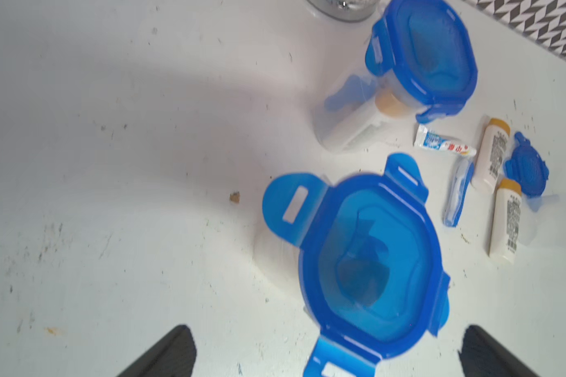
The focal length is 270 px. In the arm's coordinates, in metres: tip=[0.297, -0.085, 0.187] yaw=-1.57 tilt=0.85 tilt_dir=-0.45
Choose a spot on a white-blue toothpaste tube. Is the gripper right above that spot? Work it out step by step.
White-blue toothpaste tube: at (445, 144)
Where the gripper would land: (231, 288)
Gap right in the image: about 0.271 m
Gap up in the image: about 0.167 m
Image right, in the arm's axes = (cos(yaw), sin(yaw)) = (cos(-1.57), sin(-1.57)) = (0.001, -1.000)
Image up, in the arm's axes = (-sin(yaw), cos(yaw)) = (1.000, 0.001)
Move = gap right * image right + gap up * image up = 0.271 * (0.001, -1.000) + 0.167 * (1.000, 0.001) = (0.167, -0.271) m
Goal = tip + move = (0.297, -0.085) + (0.167, -0.271) = (0.464, -0.356) m
Length of the move = sqrt(0.167^2 + (-0.271)^2) = 0.318 m
Lined up (within 0.02 m)? 0.318 >= 0.02, so no
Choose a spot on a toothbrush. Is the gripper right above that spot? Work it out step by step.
Toothbrush: at (457, 191)
Where the gripper would land: (231, 288)
Gap right in the image: about 0.296 m
Gap up in the image: about 0.109 m
Image right, in the arm's axes = (cos(yaw), sin(yaw)) = (cos(-1.57), sin(-1.57)) = (0.001, -1.000)
Image up, in the arm's axes = (-sin(yaw), cos(yaw)) = (1.000, 0.001)
Move = gap right * image right + gap up * image up = 0.296 * (0.001, -1.000) + 0.109 * (1.000, 0.001) = (0.109, -0.296) m
Goal = tip + move = (0.297, -0.085) + (0.109, -0.296) = (0.406, -0.381) m
Length of the move = sqrt(0.109^2 + (-0.296)^2) = 0.315 m
Lined up (within 0.02 m)? 0.315 >= 0.02, so no
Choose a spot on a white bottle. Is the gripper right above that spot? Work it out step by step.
White bottle: at (492, 152)
Where the gripper would land: (231, 288)
Gap right in the image: about 0.356 m
Gap up in the image: about 0.165 m
Image right, in the arm's axes = (cos(yaw), sin(yaw)) = (cos(-1.57), sin(-1.57)) = (0.001, -1.000)
Image up, in the arm's axes = (-sin(yaw), cos(yaw)) = (1.000, 0.001)
Move = gap right * image right + gap up * image up = 0.356 * (0.001, -1.000) + 0.165 * (1.000, 0.001) = (0.165, -0.356) m
Goal = tip + move = (0.297, -0.085) + (0.165, -0.356) = (0.462, -0.441) m
Length of the move = sqrt(0.165^2 + (-0.356)^2) = 0.392 m
Lined up (within 0.02 m)? 0.392 >= 0.02, so no
